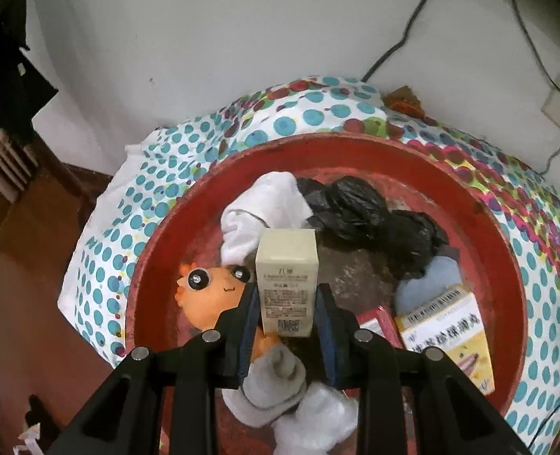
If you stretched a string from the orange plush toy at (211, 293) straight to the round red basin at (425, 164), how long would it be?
8.7 in
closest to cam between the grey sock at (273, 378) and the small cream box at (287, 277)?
the grey sock
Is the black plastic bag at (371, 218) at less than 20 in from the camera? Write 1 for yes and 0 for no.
1
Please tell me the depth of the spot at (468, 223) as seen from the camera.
7.4 in
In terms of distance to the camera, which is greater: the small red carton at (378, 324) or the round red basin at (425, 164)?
the round red basin
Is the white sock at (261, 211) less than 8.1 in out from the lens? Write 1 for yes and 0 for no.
1
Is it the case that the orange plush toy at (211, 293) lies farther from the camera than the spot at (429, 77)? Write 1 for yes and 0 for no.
0
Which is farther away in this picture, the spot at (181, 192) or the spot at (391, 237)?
the spot at (181, 192)
